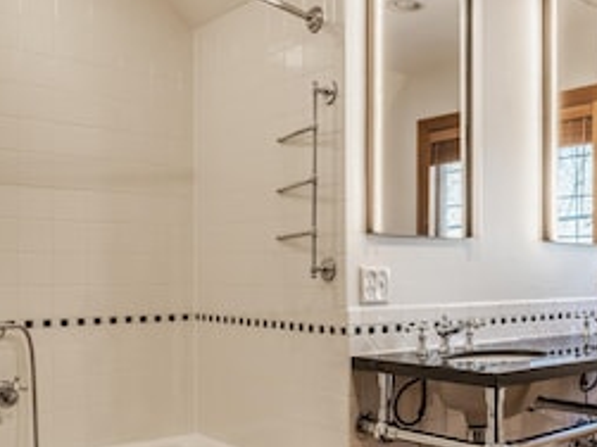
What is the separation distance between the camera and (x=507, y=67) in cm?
291

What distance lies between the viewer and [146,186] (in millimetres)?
3290

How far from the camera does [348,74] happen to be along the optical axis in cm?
247

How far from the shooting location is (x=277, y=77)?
9.29 ft

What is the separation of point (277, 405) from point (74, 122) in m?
1.32

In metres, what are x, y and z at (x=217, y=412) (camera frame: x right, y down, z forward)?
(-0.30, 0.75, 3.13)

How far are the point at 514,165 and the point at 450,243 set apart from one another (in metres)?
0.48

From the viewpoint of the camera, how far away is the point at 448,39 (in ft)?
8.90

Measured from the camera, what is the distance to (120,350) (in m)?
3.19

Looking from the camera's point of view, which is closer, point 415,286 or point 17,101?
point 415,286

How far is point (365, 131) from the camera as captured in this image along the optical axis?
2486 millimetres

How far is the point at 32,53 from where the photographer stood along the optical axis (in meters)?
3.08

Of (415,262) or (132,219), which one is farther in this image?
(132,219)

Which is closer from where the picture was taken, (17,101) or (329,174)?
(329,174)

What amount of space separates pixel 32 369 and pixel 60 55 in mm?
1154

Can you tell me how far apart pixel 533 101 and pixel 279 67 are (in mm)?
998

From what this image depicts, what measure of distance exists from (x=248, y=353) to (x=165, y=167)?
0.88 meters

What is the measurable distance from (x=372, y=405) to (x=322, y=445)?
0.22 meters

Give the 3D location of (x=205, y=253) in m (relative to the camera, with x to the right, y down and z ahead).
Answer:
(-0.36, 0.13, 3.28)

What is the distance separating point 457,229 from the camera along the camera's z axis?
106 inches

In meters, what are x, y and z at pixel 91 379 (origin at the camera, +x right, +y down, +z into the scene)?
(-0.76, 0.60, 3.13)
